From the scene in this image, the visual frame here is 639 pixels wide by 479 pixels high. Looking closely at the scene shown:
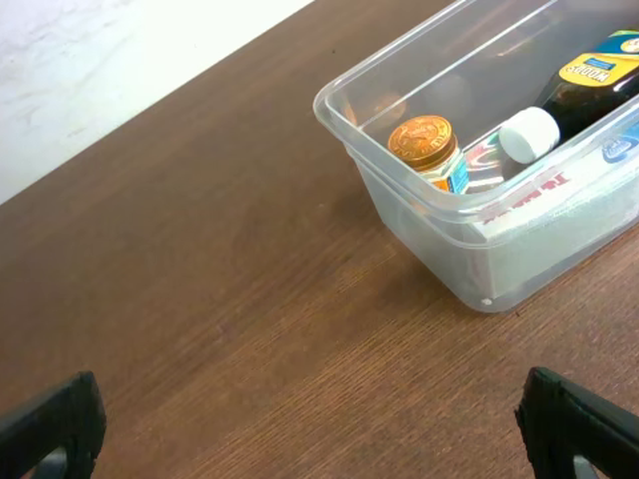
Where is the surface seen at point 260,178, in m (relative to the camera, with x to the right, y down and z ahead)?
(-0.052, -0.053, 0.380)

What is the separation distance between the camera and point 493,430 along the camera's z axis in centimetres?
19.4

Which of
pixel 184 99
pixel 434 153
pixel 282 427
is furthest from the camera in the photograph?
pixel 184 99

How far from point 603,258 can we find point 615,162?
5.4 cm

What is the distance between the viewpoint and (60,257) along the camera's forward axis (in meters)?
0.417

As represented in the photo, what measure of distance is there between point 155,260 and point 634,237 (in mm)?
333

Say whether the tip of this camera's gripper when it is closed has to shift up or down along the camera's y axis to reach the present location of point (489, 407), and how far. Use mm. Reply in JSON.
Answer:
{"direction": "down", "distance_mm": 44}

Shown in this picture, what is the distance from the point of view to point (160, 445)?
0.249 metres

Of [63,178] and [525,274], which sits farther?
[63,178]

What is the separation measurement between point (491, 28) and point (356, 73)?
0.363 feet

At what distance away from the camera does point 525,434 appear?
9.4cm

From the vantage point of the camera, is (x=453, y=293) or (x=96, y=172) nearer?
(x=453, y=293)

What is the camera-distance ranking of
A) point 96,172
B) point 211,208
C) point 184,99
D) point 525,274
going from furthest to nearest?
1. point 184,99
2. point 96,172
3. point 211,208
4. point 525,274

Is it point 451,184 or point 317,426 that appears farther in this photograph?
point 451,184

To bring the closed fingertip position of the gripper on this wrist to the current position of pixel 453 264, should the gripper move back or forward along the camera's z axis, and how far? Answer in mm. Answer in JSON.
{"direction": "forward", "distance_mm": 118}

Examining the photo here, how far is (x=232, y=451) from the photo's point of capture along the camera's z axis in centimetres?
23.1

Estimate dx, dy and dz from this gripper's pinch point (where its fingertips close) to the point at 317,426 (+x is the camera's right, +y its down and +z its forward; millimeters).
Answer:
(1, 63, 129)

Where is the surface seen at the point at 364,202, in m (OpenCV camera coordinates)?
(0.032, -0.027, 0.316)

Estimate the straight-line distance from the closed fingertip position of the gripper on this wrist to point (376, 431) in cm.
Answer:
13.5

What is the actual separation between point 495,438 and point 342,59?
0.398 metres

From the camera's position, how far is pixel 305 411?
0.757 feet

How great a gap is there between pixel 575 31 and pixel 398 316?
263mm

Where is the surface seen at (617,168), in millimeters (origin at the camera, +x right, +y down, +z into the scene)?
(137, -33, 198)

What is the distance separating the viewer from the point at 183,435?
0.812ft

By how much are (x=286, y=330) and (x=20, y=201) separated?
0.455m

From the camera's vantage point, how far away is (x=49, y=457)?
0.079 metres

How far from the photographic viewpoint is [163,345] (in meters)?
0.297
